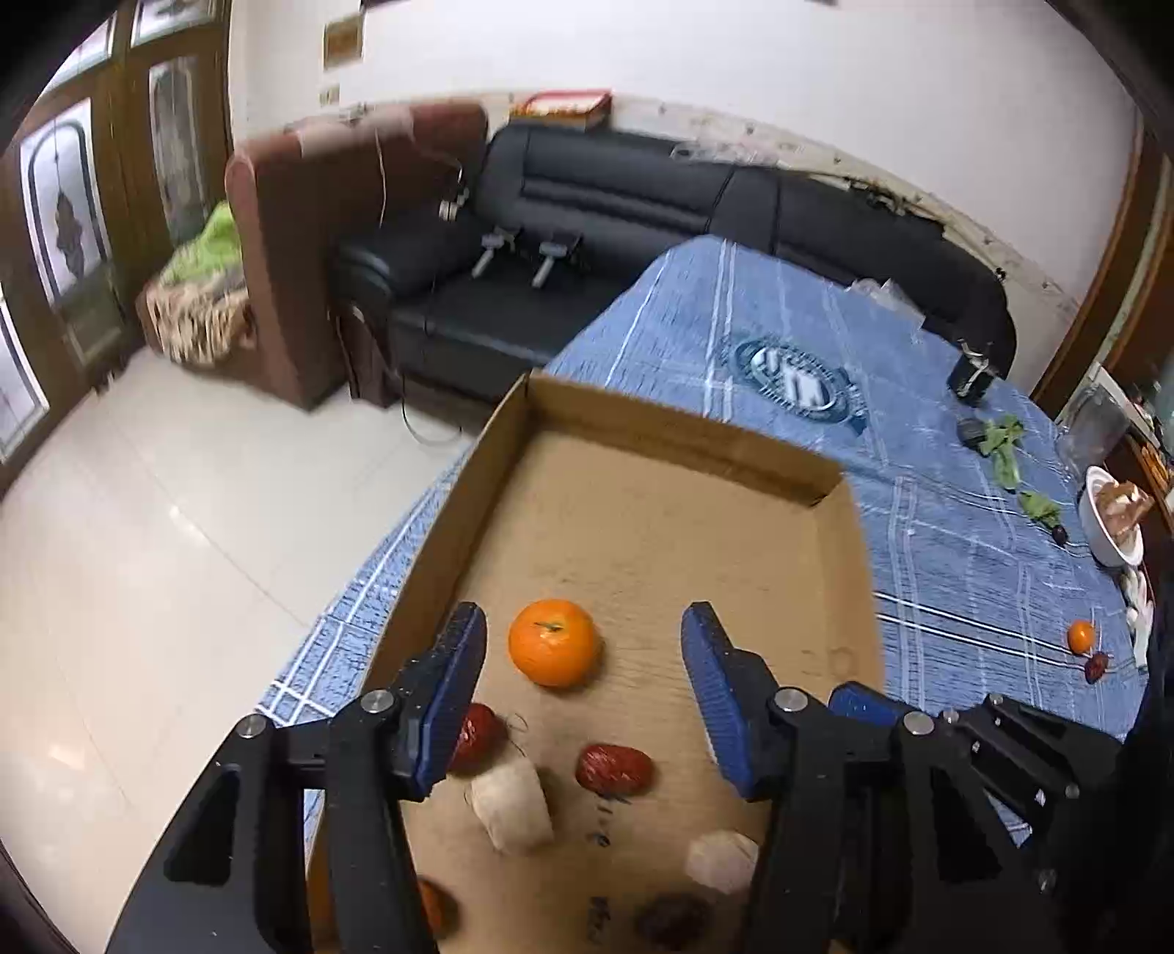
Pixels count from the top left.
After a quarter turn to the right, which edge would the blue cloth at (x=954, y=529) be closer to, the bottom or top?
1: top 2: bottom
2

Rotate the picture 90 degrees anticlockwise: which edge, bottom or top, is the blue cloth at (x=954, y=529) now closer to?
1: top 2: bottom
1

